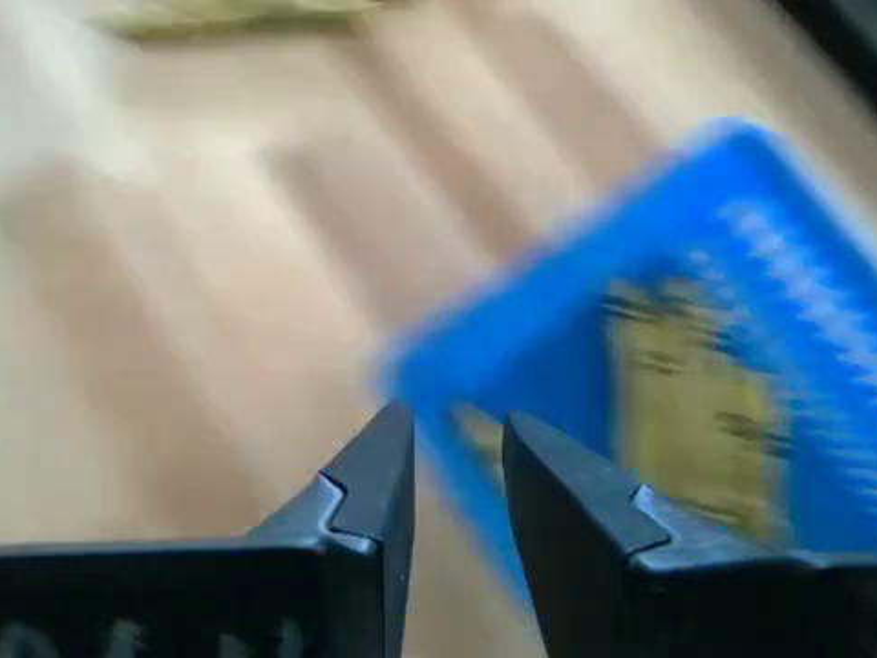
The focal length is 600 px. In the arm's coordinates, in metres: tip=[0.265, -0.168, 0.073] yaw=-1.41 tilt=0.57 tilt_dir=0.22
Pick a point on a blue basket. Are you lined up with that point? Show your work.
Blue basket: pixel (837, 344)
Going straight down, the gripper lands at: (460, 442)
Gap right in the picture: about 0.109 m
Gap up in the picture: about 0.027 m
Picture right, in the arm's axes = (cos(yaw), sin(yaw)) = (cos(-1.41), sin(-1.41)) = (0.160, -0.987)
Picture up, in the arm's axes = (-sin(yaw), cos(yaw)) = (0.987, 0.160)
Move = gap right * picture right + gap up * picture up = 0.109 * (0.160, -0.987) + 0.027 * (0.987, 0.160) = (0.044, -0.103) m
Target = tip + move = (0.265, -0.168) + (0.044, -0.103) = (0.309, -0.271) m
Distance to move = sqrt(0.044^2 + (-0.103)^2) = 0.112 m
Lined up (within 0.02 m)? 0.112 >= 0.02, so no
